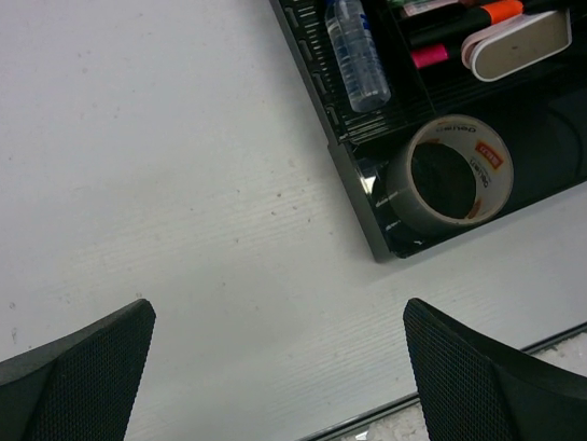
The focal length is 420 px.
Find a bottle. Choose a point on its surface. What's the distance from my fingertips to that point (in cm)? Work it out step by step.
Where the fingertips would meet: at (273, 331), depth ≈ 14.8 cm
Bottle: at (348, 27), depth ≈ 32.8 cm
Forward = object depth − fingertip depth = 32.8 − 14.8 = 18.0 cm
Right of the fingertips ≈ 4.9 cm
Down from the fingertips ≈ -20.9 cm
Straight-line distance = √(forward² + right² + down²) = √(18.0² + 4.9² + (-20.9)²) = 28.0 cm
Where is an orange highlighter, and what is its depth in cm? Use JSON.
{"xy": [473, 21], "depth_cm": 34.1}
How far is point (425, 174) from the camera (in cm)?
35.3
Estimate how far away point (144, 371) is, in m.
0.316
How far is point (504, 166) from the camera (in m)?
0.316
